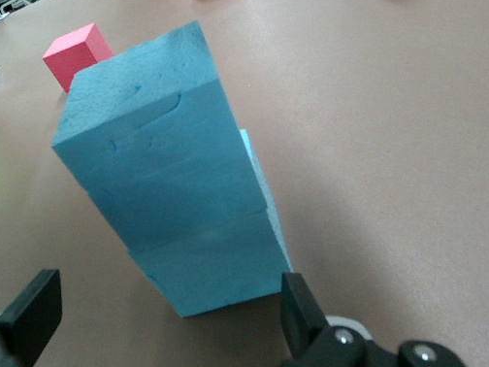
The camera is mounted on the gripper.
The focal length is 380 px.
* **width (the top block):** 58 mm.
